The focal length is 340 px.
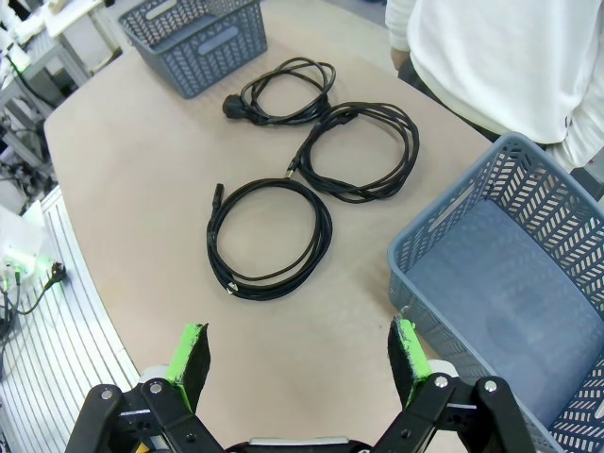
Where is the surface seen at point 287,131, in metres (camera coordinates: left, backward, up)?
(0.022, -0.516, 0.159)

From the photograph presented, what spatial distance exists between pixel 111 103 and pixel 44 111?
151.0 cm

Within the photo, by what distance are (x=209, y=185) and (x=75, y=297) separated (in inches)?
16.38

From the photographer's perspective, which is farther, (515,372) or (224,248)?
(224,248)

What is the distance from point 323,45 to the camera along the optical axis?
599 mm

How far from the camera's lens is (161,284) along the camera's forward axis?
1.442 feet

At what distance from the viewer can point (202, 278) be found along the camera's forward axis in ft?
1.43

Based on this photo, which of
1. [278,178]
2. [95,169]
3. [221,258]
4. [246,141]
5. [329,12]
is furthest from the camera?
[329,12]

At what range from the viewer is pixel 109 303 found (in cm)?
43.9

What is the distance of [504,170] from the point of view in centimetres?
35.9

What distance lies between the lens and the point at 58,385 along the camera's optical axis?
533mm

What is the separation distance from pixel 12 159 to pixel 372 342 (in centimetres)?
220.6

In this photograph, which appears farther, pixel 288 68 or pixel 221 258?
pixel 288 68

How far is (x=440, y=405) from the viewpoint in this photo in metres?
0.08

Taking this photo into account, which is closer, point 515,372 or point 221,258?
point 515,372

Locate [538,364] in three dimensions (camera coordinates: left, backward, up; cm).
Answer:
(-28.6, -32.0, -15.8)

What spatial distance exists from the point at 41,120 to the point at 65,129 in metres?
1.46

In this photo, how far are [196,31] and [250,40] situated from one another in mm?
123

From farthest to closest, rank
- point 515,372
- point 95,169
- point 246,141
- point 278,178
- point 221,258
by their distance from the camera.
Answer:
point 95,169 > point 246,141 > point 278,178 > point 221,258 > point 515,372

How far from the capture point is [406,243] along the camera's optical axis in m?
0.30

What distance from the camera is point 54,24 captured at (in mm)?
910

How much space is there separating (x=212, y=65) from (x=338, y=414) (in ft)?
1.93

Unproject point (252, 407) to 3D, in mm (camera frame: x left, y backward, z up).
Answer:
(57, -359, -201)
